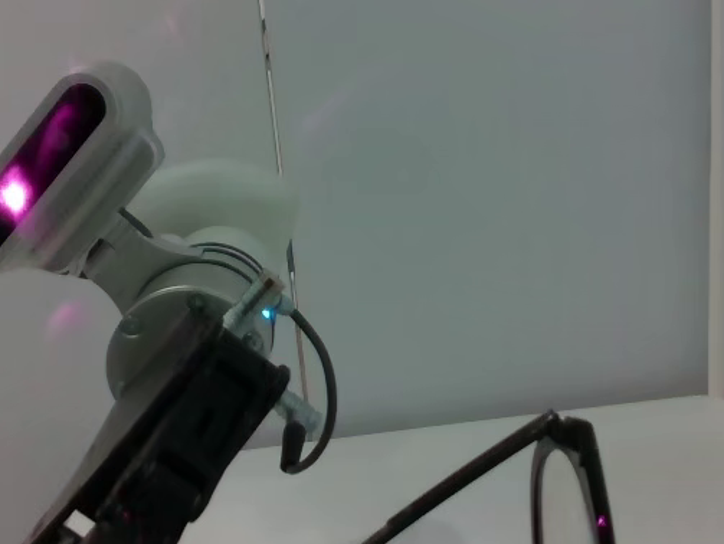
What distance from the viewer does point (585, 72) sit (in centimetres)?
77.0

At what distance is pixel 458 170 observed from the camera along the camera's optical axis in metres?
0.782

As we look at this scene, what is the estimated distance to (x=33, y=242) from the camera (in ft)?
1.062

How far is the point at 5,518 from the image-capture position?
82.4 centimetres

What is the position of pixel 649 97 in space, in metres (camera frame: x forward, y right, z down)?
(0.785, 0.259, -0.158)

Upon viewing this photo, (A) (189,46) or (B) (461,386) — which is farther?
(B) (461,386)

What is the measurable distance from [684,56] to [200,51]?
425 mm

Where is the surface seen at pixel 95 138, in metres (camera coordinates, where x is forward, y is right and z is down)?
(0.315, -0.096, -0.048)

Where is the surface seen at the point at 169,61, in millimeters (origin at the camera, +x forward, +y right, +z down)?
(721, -160, -175)

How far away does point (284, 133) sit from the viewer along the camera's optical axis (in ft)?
2.465

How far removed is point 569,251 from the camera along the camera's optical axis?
0.820 meters

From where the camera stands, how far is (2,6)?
69.3 cm

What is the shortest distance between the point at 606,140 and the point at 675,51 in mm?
97

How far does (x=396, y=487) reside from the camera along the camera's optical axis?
730 mm

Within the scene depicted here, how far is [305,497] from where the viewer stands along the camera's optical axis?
0.724 m

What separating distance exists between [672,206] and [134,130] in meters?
0.624

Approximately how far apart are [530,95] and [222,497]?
43.6 cm

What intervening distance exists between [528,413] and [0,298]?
503mm

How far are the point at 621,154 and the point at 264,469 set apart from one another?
430 millimetres

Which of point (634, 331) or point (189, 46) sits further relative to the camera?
point (634, 331)
